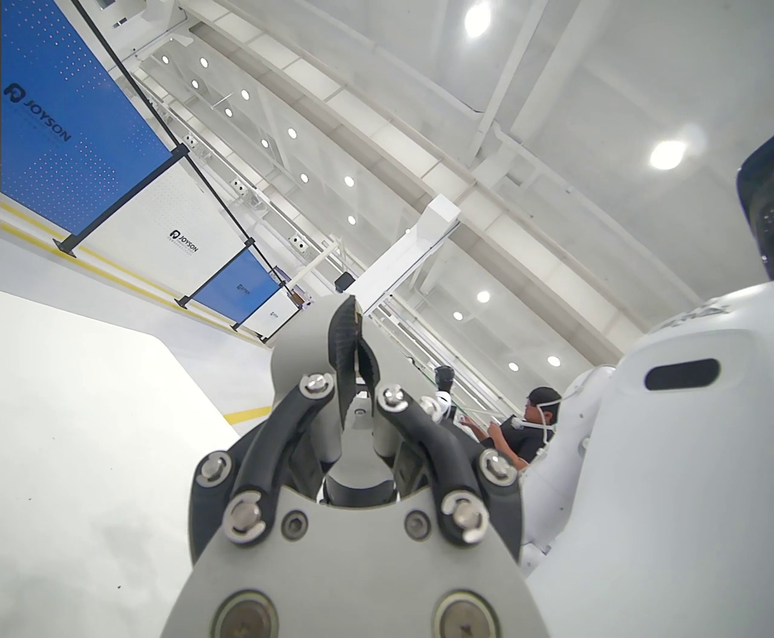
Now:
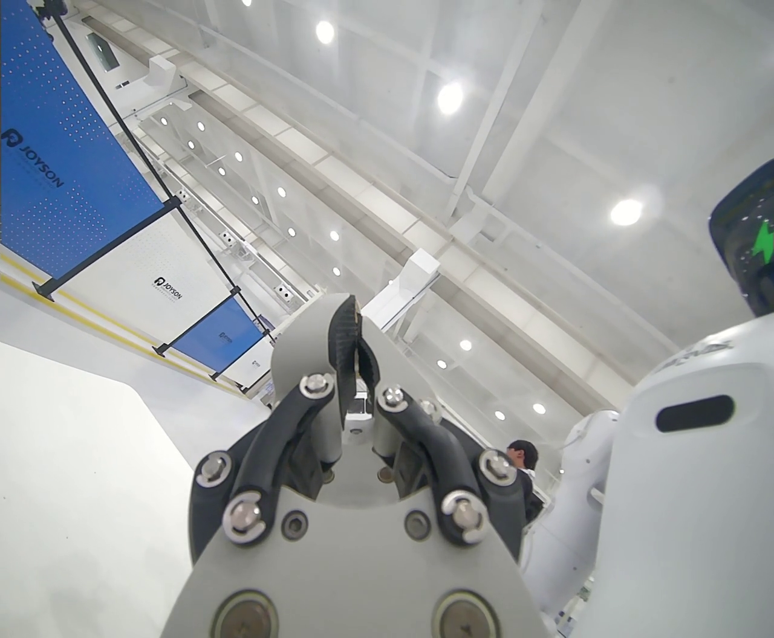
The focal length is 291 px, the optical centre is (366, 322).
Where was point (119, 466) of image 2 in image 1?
[150, 408]
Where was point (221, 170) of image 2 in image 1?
[228, 111]
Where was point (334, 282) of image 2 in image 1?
[349, 231]
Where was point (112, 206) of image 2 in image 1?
[121, 158]
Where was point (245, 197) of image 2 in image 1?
[255, 140]
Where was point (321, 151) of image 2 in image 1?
[333, 84]
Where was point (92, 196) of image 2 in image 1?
[100, 148]
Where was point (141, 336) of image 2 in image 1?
[163, 289]
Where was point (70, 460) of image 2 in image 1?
[106, 404]
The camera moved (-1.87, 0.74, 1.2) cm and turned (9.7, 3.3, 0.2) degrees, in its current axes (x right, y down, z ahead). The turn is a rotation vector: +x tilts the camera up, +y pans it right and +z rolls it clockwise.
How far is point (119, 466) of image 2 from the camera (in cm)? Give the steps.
In image 1: (150, 408)
Lens distortion: too large to triangulate
Depth by eye ≈ 39.4 cm
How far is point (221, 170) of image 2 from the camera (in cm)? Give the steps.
In image 1: (228, 111)
Lens distortion: too large to triangulate
Depth by eye ≈ 732.6 cm
